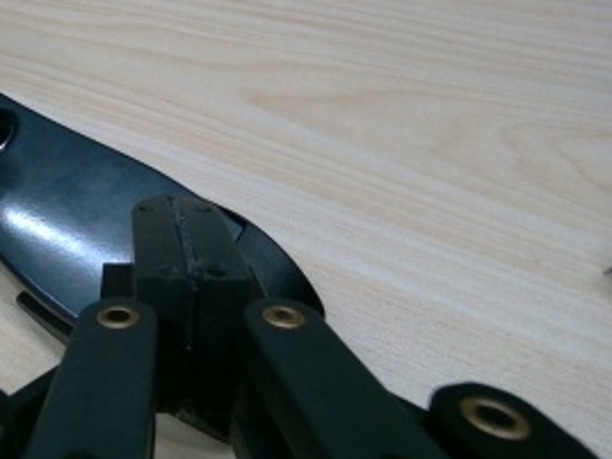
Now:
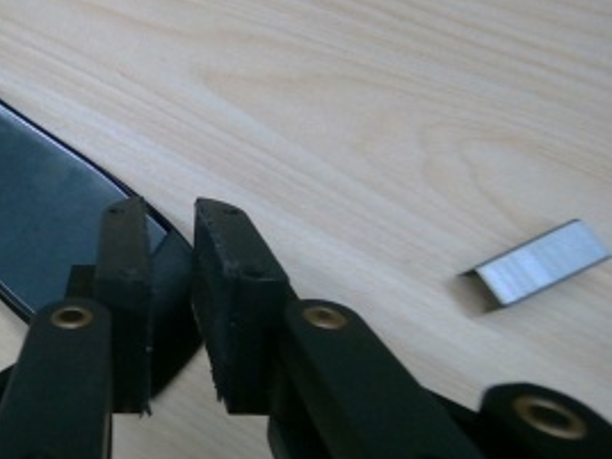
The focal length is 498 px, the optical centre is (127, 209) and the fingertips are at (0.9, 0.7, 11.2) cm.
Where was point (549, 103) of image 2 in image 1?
out of view
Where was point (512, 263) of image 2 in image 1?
out of view
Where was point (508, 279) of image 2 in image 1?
out of view
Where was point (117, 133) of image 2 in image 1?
[168, 152]
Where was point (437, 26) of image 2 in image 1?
[488, 46]
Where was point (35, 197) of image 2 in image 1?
[83, 200]
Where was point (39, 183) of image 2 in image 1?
[88, 186]
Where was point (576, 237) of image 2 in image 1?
out of view
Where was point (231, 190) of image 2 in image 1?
[301, 197]
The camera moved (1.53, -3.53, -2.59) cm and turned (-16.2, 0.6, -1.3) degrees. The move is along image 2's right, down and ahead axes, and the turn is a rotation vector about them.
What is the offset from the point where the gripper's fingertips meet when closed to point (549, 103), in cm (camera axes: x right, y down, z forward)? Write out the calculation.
Match in image 1: out of view, so can't triangulate
Estimated depth ≈ 16.3 cm
Right of the camera ≈ 14.0 cm
Down from the camera ≈ -3.5 cm
Offset = (right, down, depth) - fingertips = (14.0, -3.5, 16.3) - (0.9, 0.7, 11.2) = (13.1, -4.2, 5.1) cm
If I closed now, would that point be between the fingertips? no
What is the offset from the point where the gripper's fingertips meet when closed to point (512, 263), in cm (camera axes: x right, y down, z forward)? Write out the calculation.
Match in image 1: out of view, so can't triangulate
Estimated depth ≈ 13.3 cm
Right of the camera = (x - centre x) * depth / focal length = (512 - 127) * 13.3 / 498 = 10.3 cm
Down from the camera = (y - centre y) * depth / focal length = (263 - 209) * 13.3 / 498 = 1.4 cm
Offset = (right, down, depth) - fingertips = (10.3, 1.4, 13.3) - (0.9, 0.7, 11.2) = (9.4, 0.7, 2.1) cm
If I closed now, would that point be between the fingertips? no
